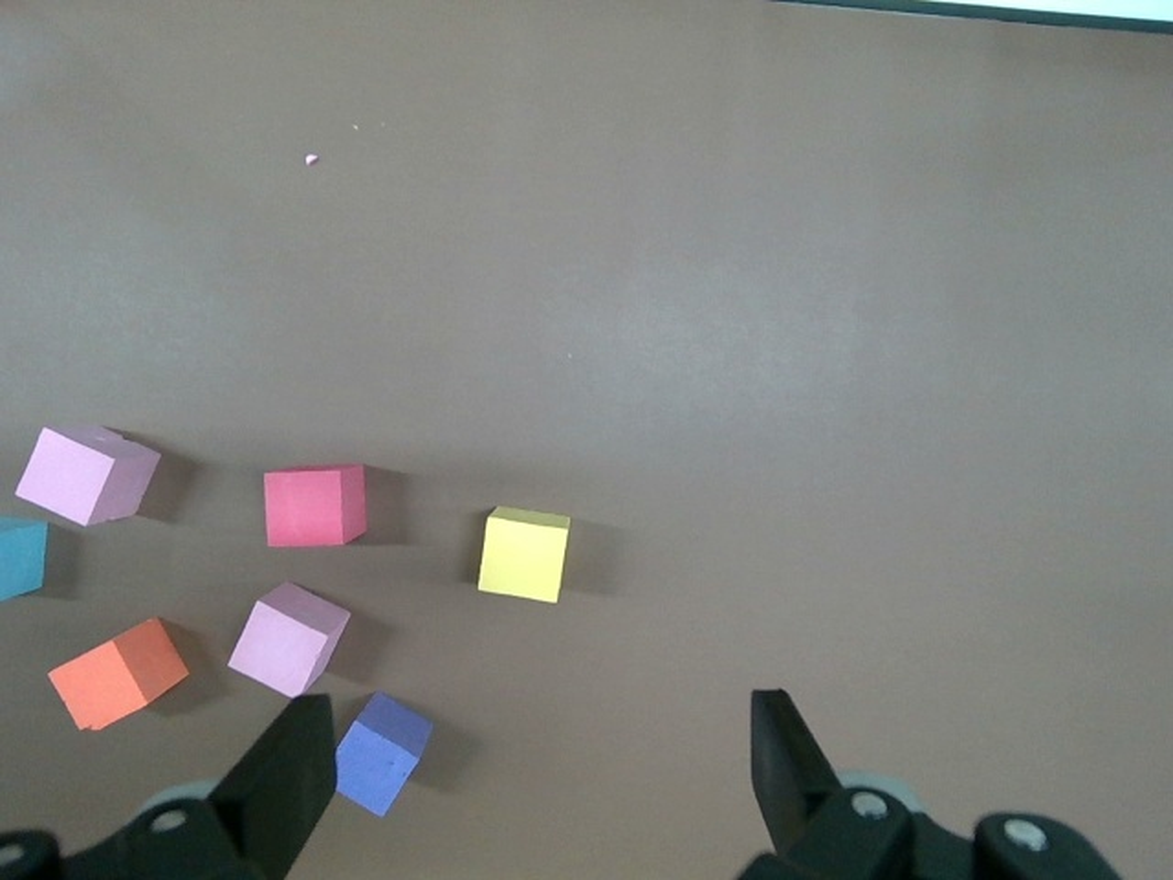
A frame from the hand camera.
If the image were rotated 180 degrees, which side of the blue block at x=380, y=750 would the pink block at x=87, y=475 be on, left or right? right
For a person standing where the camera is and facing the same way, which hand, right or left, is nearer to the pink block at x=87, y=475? left
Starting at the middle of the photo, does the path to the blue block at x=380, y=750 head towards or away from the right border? away from
